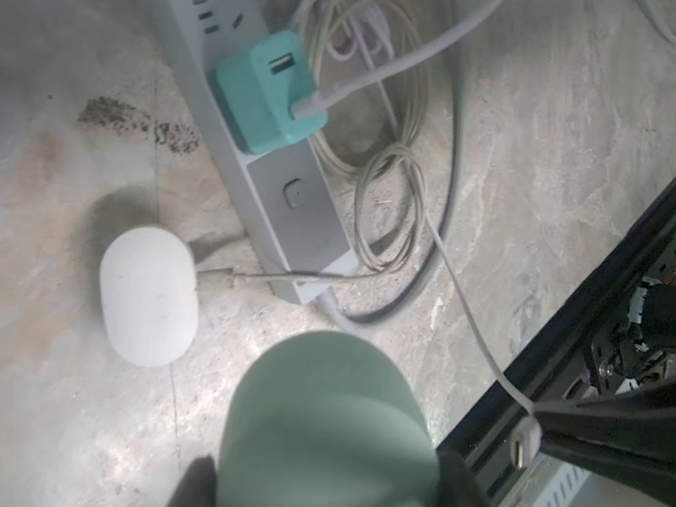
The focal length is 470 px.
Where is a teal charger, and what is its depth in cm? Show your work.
Position in the image: (265, 77)
Opposite edges: (226, 110), (313, 77)
Span in pixels = √((313 − 226)² + (110 − 77)²) = 93 px
Physical span ≈ 4.1 cm
Depth = focal length × physical span / span in pixels = 470 × 4.1 / 93 = 20.7 cm
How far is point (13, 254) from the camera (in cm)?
20.7
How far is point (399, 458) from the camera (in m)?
0.082
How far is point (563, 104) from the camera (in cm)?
42.6
